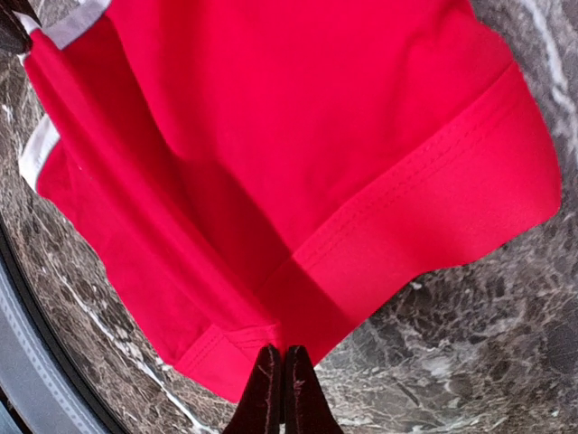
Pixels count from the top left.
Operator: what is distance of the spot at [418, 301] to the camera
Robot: 4.0 in
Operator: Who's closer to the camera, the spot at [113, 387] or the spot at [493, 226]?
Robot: the spot at [493, 226]
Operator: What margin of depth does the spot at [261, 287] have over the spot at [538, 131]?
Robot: 1.6 in
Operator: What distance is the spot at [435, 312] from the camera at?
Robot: 3.9 in
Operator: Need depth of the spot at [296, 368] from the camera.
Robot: 3.2 in
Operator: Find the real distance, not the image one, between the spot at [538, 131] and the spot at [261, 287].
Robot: 4.4 in
